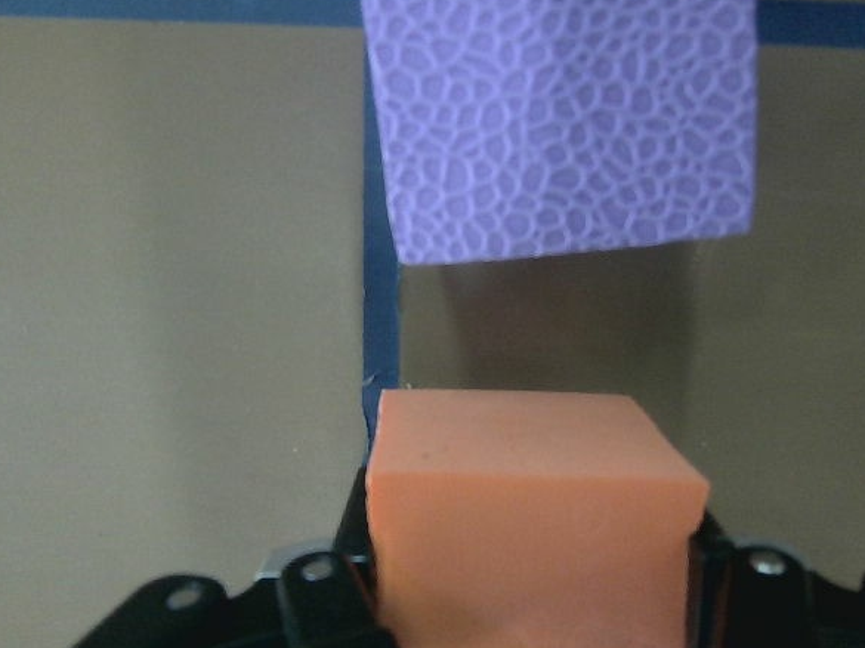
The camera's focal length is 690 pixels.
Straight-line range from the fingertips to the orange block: 1.4 inches.
